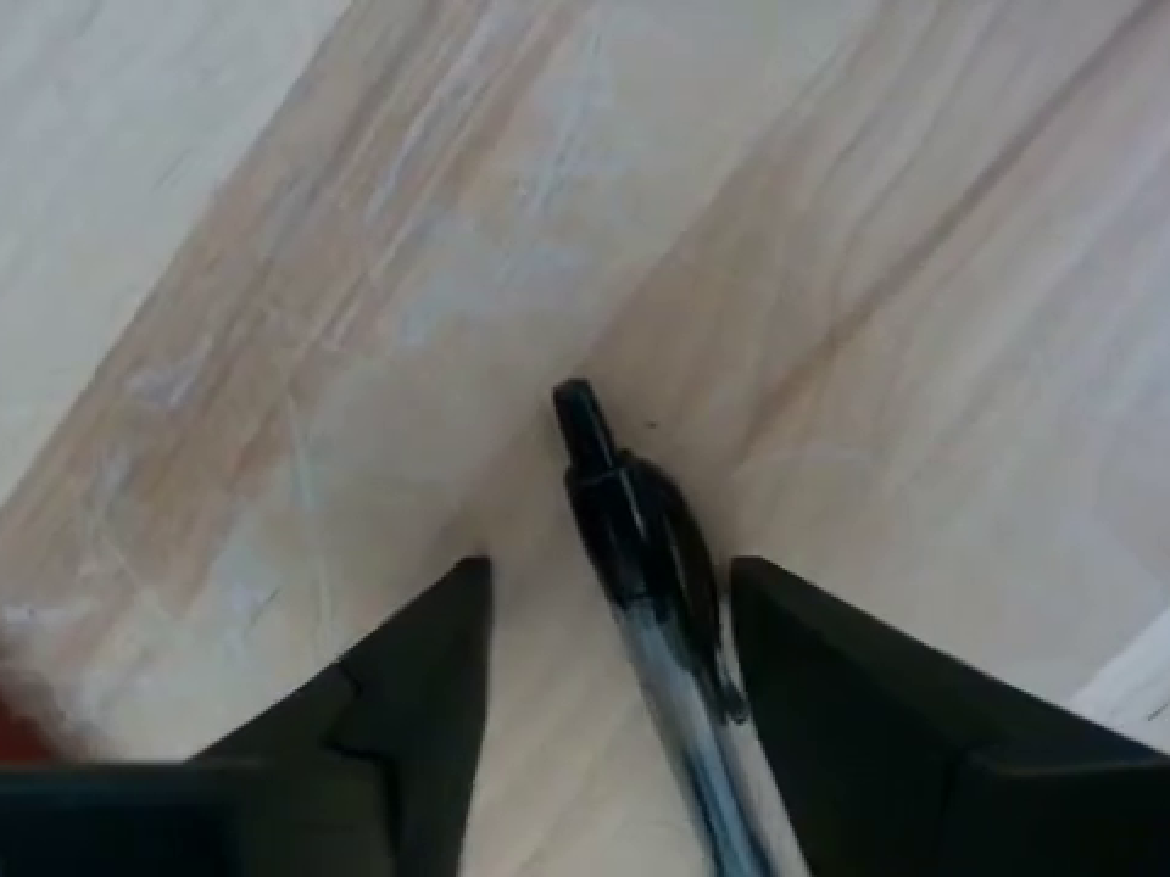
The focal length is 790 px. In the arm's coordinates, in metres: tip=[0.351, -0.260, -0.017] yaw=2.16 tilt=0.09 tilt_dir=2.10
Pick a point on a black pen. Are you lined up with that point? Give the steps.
Black pen: pixel (647, 573)
Going straight down, the gripper lands at: (603, 584)
Offset right in the picture ≈ 0.003 m
Offset up in the picture ≈ 0.009 m
Picture right, in the arm's axes = (cos(yaw), sin(yaw)) = (cos(2.16), sin(2.16)) = (-0.556, 0.831)
Picture up, in the arm's axes = (-sin(yaw), cos(yaw)) = (-0.831, -0.556)
Move = offset right × picture right + offset up × picture up = 0.003 × (-0.556, 0.831) + 0.009 × (-0.831, -0.556) = (-0.009, -0.003) m
Target = tip + move = (0.351, -0.260) + (-0.009, -0.003) = (0.342, -0.263) m
Length of the move = √((-0.009)² + (-0.003)²) = 0.009 m
Lined up (within 0.02 m)? 0.009 < 0.02, so yes
